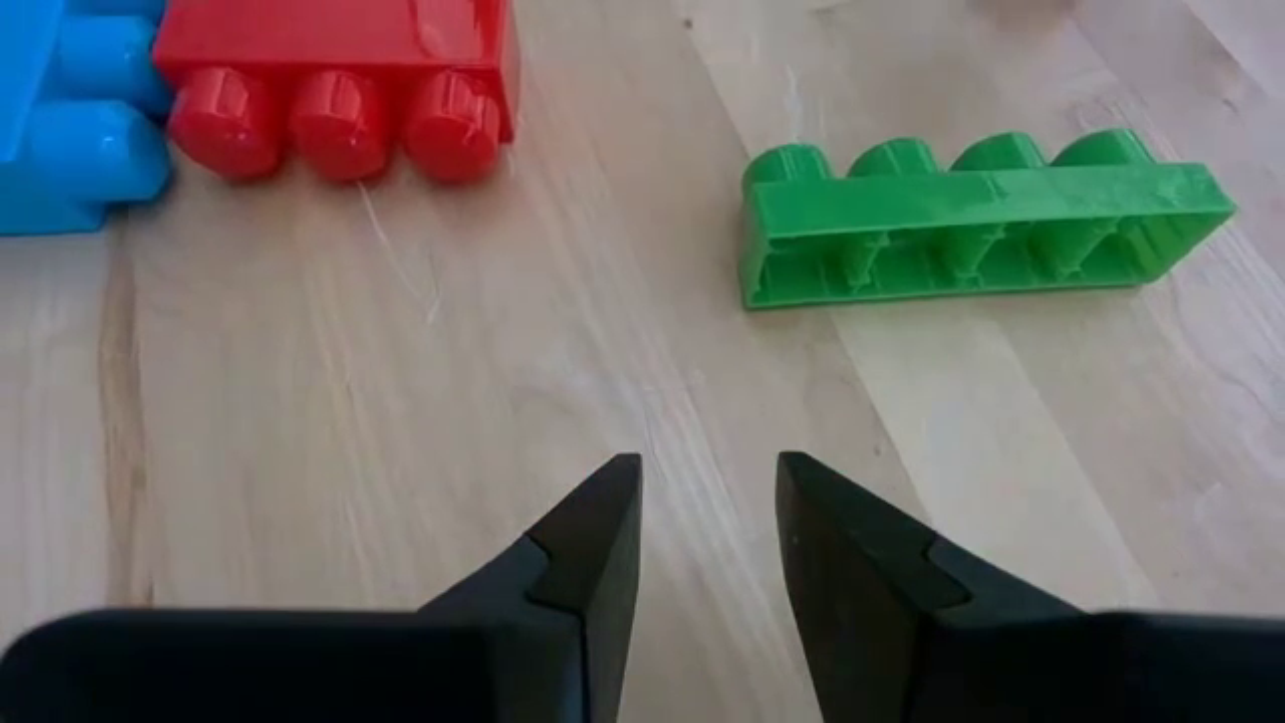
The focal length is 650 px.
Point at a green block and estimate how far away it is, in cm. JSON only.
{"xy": [1010, 221], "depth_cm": 16.8}
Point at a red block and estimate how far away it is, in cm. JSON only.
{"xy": [342, 79], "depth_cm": 18.0}
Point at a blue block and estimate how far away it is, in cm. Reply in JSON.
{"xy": [87, 93], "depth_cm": 18.0}
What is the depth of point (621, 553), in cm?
8.1
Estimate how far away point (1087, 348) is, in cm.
18.8
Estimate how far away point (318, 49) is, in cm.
17.9
